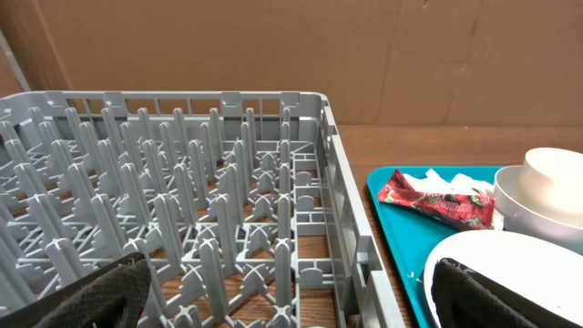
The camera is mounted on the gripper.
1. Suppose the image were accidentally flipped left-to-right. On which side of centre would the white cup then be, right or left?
Left
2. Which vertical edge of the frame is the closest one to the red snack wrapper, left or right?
Right
